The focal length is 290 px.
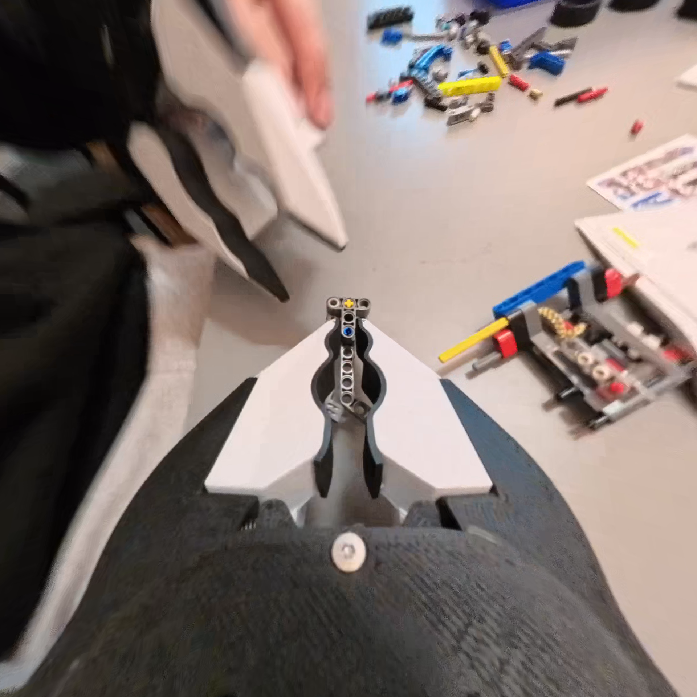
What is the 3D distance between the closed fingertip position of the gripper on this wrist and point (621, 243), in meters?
0.174

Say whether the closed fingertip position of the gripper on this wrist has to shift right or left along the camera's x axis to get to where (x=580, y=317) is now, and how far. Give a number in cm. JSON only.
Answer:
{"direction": "right", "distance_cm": 12.1}

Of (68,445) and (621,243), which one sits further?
(68,445)

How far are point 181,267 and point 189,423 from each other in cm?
22.1

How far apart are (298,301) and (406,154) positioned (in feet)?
0.553

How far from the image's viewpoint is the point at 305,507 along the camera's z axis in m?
0.147

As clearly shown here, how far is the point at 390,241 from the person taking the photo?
0.704 feet

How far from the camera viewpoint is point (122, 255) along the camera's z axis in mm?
280

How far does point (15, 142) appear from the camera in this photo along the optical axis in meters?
0.227

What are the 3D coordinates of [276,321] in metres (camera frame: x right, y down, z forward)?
(-0.049, -0.019, 0.200)

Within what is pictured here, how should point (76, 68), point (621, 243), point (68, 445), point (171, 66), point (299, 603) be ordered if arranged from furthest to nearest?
point (68, 445) > point (621, 243) > point (76, 68) > point (171, 66) > point (299, 603)

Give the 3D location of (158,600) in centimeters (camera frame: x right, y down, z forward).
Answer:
(-2.9, 3.8, 4.4)

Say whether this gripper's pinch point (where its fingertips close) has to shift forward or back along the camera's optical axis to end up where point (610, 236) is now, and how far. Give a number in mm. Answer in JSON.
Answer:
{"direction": "forward", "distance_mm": 29}

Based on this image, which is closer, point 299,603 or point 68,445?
point 299,603

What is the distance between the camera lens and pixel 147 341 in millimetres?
273

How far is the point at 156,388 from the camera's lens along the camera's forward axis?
0.828 feet

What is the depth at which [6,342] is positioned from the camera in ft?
0.605

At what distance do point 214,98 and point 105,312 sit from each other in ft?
0.698

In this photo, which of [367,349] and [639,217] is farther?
[639,217]

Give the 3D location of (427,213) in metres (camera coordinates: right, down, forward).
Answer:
(0.060, -0.102, 0.220)

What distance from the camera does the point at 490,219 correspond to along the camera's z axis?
208 millimetres

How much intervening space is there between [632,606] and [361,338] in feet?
0.479

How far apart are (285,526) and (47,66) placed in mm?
307

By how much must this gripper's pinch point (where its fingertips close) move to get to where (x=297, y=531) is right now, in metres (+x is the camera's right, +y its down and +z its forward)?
(-0.009, 0.047, -0.101)

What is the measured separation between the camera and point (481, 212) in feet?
0.697

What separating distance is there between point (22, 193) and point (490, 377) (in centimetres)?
85.1

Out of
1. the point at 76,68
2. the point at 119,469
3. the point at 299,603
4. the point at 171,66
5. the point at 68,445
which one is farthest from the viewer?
the point at 119,469
